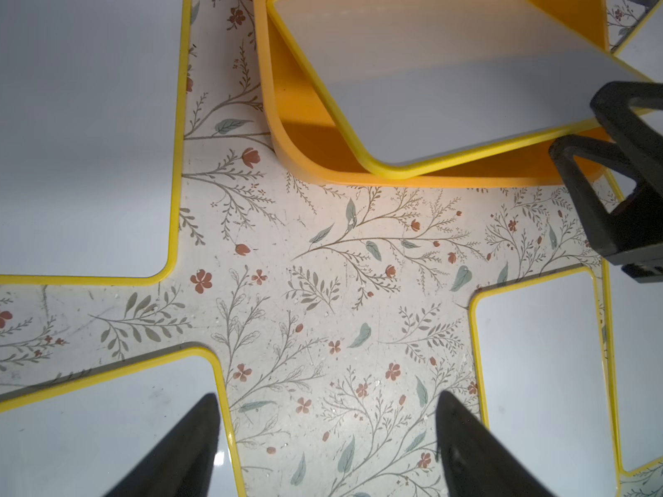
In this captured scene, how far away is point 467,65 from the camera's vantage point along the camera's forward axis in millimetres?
198

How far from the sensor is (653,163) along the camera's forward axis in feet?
0.418

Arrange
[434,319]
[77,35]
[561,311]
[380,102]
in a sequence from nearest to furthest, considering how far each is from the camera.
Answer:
[380,102], [77,35], [434,319], [561,311]

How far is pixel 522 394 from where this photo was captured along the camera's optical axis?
1.100 feet

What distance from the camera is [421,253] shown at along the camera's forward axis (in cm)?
29.4

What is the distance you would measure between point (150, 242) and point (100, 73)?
122mm

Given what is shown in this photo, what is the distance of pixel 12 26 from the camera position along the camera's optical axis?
0.609ft

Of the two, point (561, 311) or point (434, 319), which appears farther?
point (561, 311)

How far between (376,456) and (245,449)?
0.412ft

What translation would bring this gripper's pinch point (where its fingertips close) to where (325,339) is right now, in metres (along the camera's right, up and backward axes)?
(-0.004, -0.028, -0.162)

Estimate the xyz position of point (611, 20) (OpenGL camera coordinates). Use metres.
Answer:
(0.402, 0.307, -0.408)

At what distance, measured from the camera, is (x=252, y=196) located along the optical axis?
9.38 inches

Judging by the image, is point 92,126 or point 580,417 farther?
point 580,417

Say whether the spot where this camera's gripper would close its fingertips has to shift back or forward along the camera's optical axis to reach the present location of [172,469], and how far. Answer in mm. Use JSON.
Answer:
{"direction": "back", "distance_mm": 30}

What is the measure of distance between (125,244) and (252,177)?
10.8 centimetres

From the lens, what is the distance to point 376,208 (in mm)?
278

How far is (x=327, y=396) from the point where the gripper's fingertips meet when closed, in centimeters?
17.9

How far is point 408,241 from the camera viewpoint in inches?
11.37

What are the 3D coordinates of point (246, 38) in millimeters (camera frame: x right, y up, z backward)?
(-74, 170, -240)

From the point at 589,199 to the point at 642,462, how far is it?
1.565ft

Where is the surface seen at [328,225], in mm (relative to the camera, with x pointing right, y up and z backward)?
(-3, 20, -261)

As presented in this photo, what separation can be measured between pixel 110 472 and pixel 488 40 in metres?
0.419

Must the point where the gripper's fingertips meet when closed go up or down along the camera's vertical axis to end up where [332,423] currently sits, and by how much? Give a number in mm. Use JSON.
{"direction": "down", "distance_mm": 101}

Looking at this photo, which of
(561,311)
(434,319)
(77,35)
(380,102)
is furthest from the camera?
(561,311)

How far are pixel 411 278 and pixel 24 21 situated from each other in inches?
14.11

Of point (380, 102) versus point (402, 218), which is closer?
point (380, 102)

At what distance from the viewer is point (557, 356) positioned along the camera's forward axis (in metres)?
0.356
